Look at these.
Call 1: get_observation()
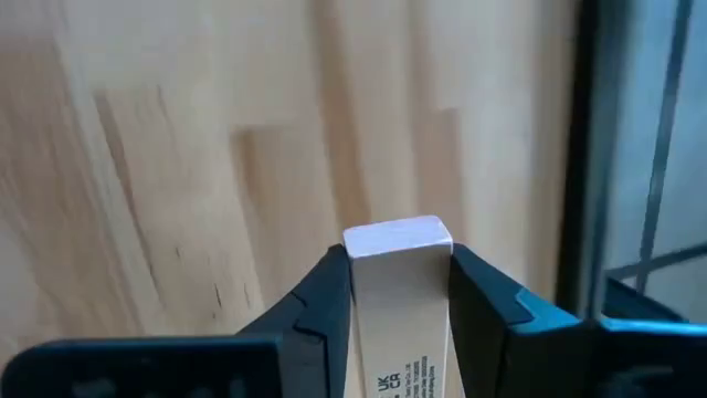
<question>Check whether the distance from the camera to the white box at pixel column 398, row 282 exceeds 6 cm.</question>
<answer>Yep</answer>
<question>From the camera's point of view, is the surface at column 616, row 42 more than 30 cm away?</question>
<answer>Nope</answer>
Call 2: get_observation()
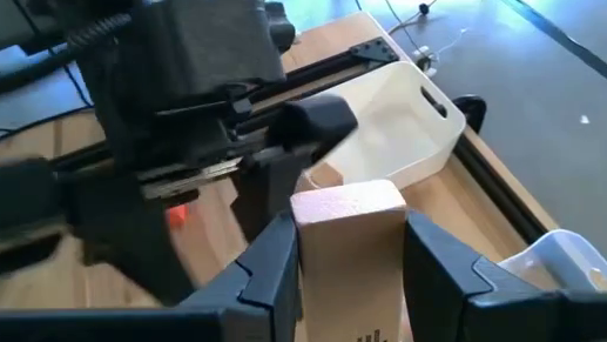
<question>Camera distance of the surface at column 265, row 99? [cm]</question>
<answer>59.9</answer>
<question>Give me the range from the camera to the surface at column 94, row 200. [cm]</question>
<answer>15.9</answer>
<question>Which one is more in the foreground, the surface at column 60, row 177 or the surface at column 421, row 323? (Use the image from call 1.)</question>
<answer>surface at column 421, row 323</answer>
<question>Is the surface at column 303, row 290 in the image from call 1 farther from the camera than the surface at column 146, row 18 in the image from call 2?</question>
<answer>Nope</answer>
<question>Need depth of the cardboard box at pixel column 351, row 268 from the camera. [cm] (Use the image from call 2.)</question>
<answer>10.3</answer>
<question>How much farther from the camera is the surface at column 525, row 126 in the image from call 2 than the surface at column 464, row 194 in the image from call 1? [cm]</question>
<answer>139.5</answer>
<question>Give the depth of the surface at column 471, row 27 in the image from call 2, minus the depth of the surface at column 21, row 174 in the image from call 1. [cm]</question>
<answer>185.3</answer>
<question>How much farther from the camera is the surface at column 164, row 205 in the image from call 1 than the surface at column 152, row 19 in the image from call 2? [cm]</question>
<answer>2.8</answer>
